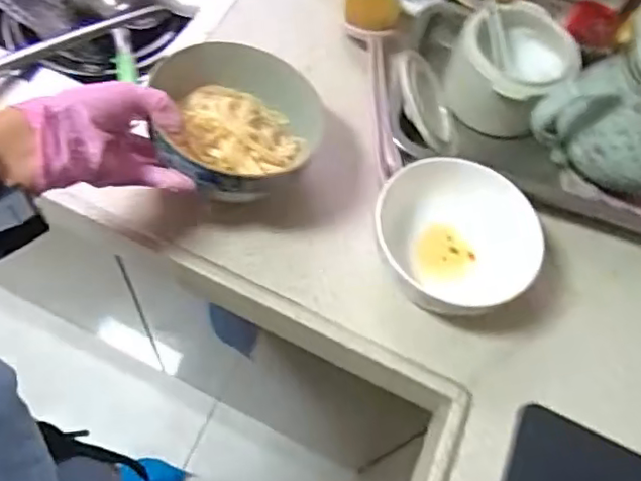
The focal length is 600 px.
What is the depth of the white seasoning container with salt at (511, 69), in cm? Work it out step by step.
Endpoints: (548, 13), (460, 123)
Physical size ≈ 14.1 cm
Apparent size = √((548 − 460)² + (123 − 13)²) = 141 px
Depth = focal length × physical size ÷ apparent size = 600 × 14.1 ÷ 141 = 60.0 cm
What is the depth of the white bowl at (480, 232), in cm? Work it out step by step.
Endpoints: (375, 236), (544, 236)
Physical size ≈ 14.4 cm
Apparent size = 544 − 375 = 169 px
Depth = focal length × physical size ÷ apparent size = 600 × 14.4 ÷ 169 = 51.1 cm
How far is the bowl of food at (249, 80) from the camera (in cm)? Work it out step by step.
Endpoints: (151, 129), (324, 129)
Physical size ≈ 14.9 cm
Apparent size = 324 − 151 = 173 px
Depth = focal length × physical size ÷ apparent size = 600 × 14.9 ÷ 173 = 51.7 cm
